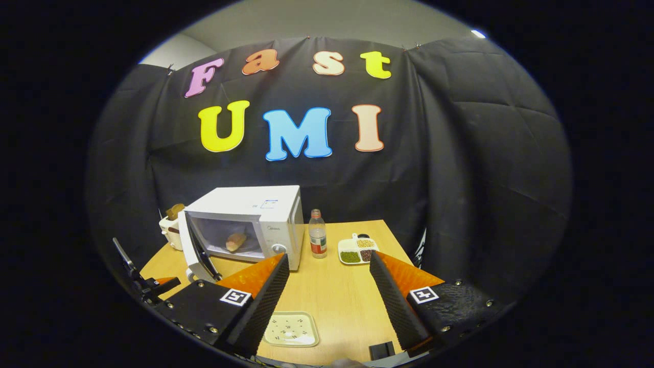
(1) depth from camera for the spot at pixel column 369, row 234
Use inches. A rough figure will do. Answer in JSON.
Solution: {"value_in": 28}
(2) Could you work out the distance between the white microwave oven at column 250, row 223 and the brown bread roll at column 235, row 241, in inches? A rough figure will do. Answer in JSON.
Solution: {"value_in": 6}
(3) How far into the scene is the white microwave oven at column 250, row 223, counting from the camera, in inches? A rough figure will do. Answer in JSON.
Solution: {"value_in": 18}
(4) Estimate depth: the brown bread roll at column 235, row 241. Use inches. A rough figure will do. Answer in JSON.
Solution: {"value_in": 21}
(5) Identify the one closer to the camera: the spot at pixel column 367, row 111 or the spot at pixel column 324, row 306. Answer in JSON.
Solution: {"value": "spot at pixel column 324, row 306"}
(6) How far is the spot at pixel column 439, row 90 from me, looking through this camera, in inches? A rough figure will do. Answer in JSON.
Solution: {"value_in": 21}
